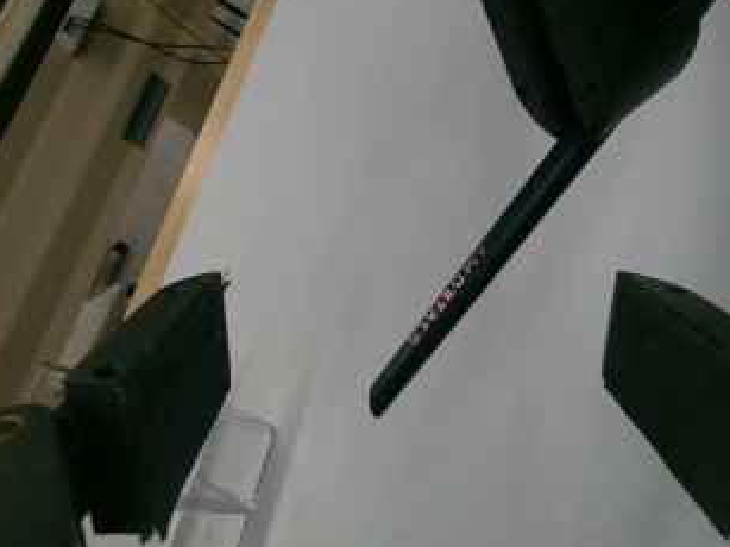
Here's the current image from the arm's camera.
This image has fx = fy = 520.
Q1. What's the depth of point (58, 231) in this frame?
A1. approx. 50.3 inches

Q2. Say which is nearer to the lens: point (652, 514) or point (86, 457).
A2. point (86, 457)

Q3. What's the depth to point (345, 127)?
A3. approx. 13.0 inches

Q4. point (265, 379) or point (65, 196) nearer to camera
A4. point (265, 379)

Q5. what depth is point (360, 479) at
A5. approx. 8.8 inches

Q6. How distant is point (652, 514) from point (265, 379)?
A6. approx. 7.8 inches

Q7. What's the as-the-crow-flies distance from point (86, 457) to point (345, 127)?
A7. approx. 11.4 inches

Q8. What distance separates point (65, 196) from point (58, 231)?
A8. approx. 3.6 inches

